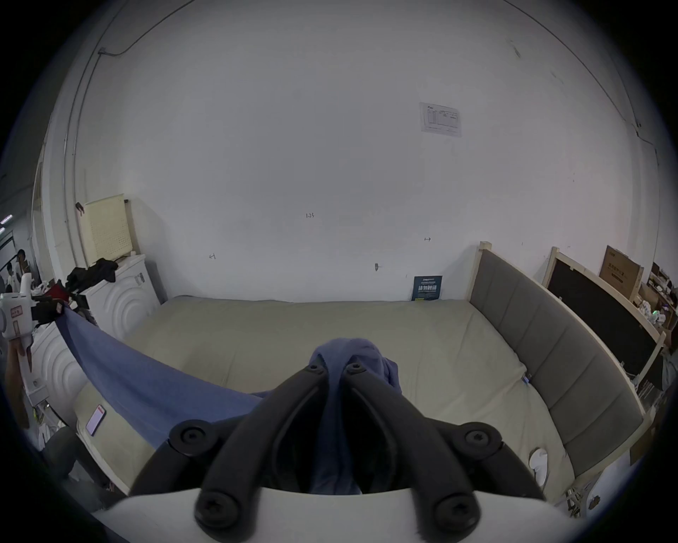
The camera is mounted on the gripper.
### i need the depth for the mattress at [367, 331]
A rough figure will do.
The camera is 86 centimetres from the mattress at [367, 331].

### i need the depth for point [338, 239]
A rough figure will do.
The camera is 101 centimetres from point [338, 239].

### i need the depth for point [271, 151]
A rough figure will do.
The camera is 84 centimetres from point [271, 151].

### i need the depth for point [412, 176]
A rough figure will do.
The camera is 86 centimetres from point [412, 176].

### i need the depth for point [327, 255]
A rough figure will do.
The camera is 105 centimetres from point [327, 255].

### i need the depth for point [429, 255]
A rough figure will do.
The camera is 102 centimetres from point [429, 255].

